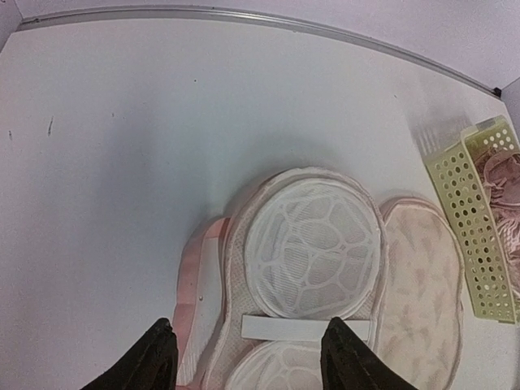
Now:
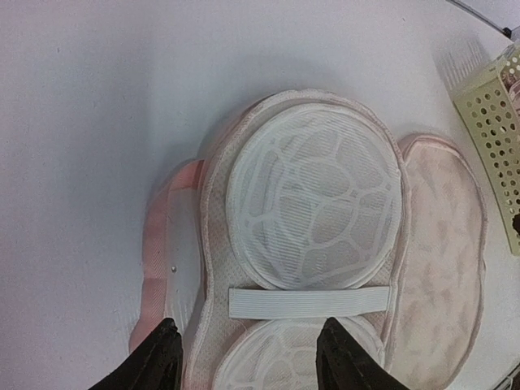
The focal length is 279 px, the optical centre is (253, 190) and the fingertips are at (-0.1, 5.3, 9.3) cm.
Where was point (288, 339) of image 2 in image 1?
[286, 358]
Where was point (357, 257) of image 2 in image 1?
[344, 296]
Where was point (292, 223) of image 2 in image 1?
[292, 268]
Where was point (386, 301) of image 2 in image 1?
[367, 333]
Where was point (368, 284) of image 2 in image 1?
[352, 318]
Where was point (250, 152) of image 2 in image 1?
[264, 214]
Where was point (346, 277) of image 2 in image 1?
[334, 311]
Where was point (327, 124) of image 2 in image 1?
[323, 194]
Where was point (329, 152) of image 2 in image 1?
[324, 215]
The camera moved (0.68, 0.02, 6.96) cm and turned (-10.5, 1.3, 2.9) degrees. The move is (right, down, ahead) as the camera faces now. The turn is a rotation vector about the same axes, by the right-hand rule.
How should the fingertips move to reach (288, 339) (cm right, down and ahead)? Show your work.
Same point in image 1: (286, 358)
Lens distortion: too large to triangulate
Depth by eye ~ 20.1 cm
Right of the camera ~ 2.8 cm
Down from the camera ~ 11.9 cm
From the fingertips = (right, down, depth) - fingertips = (2.8, 11.9, 20.1) - (-0.1, 5.3, 9.3) = (2.9, 6.6, 10.8) cm
Between the fingers? no
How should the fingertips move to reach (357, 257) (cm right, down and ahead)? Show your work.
Same point in image 1: (344, 296)
Lens distortion: too large to triangulate
Depth by eye ~ 20.8 cm
Right of the camera ~ 8.4 cm
Down from the camera ~ 5.3 cm
From the fingertips = (right, down, depth) - fingertips = (8.4, 5.3, 20.8) - (-0.1, 5.3, 9.3) = (8.5, 0.0, 11.5) cm
Between the fingers? no
